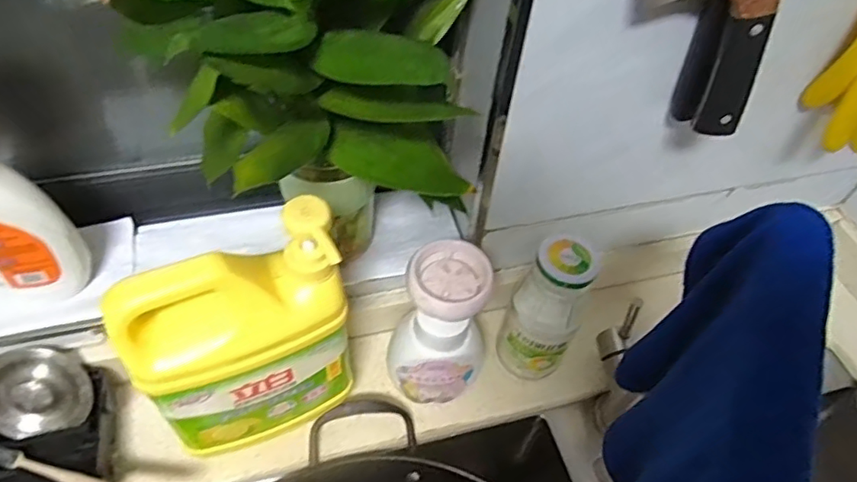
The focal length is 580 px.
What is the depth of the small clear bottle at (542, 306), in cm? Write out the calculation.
Edges: (571, 235), (520, 377)
Actual span: about 13.4 cm
Apparent span = sqrt((571 - 520)^2 + (377 - 235)^2) = 151 px
Distance from the camera = focal length * actual span / apparent span = 580 * 13.4 / 151 = 51.5 cm
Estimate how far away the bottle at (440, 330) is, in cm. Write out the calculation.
Edges: (462, 240), (424, 403)
Actual span: about 14.1 cm
Apparent span = sqrt((462 - 424)^2 + (403 - 240)^2) = 167 px
Distance from the camera = focal length * actual span / apparent span = 580 * 14.1 / 167 = 49.0 cm
